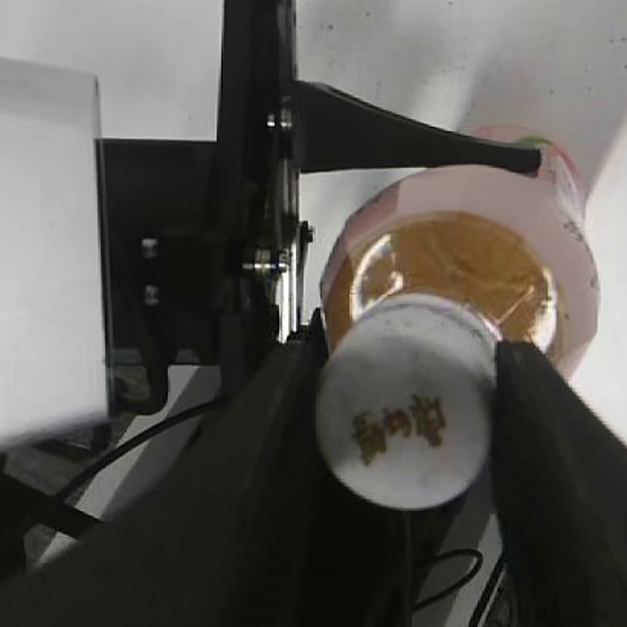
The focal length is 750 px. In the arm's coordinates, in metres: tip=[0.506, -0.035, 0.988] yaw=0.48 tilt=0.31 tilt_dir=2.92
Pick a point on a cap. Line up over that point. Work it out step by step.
Cap: pixel (403, 415)
Spot straight below the gripper: (408, 398)
Error right in the picture ≈ 0.001 m
Error up in the picture ≈ 0.000 m
Picture right, in the arm's axes = (cos(yaw), sin(yaw)) = (cos(0.48), sin(0.48)) = (0.887, 0.462)
Picture up, in the arm's axes = (-sin(yaw), cos(yaw)) = (-0.462, 0.887)
Move = error right × picture right + error up × picture up = 0.001 × (0.887, 0.462) + 0.000 × (-0.462, 0.887) = (0.001, 0.000) m
New position = tip + move = (0.506, -0.035) + (0.001, 0.000) = (0.507, -0.035) m
Length of the move = √(0.001² + 0.000²) = 0.001 m
Lined up to begin with (within 0.02 m)? 0.001 < 0.02, so yes
